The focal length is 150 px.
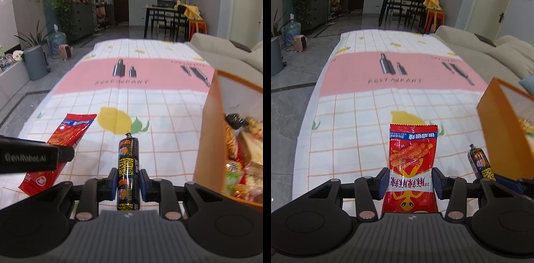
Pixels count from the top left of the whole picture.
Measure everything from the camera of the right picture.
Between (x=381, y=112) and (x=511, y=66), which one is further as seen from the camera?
(x=511, y=66)

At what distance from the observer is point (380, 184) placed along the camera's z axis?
10.3 centimetres

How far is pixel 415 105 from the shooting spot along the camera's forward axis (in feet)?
1.204

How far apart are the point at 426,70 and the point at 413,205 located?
1.577 ft

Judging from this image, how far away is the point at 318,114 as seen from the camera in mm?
307

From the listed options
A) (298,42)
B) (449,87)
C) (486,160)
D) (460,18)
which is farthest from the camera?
(460,18)

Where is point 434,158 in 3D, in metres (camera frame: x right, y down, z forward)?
(0.061, 0.052, 0.277)

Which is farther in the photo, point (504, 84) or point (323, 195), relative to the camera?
point (504, 84)

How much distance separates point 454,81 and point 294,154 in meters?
0.812

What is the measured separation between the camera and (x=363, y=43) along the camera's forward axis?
2.075 feet

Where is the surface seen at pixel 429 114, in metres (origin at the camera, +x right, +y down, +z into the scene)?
(0.064, -0.039, 0.353)

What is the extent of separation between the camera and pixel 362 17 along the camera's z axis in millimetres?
3205

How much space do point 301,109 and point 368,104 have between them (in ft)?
2.487

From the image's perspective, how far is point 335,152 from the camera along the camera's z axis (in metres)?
0.256

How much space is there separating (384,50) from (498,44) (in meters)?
1.205

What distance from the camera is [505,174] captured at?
0.222m

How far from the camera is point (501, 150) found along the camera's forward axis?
0.818ft
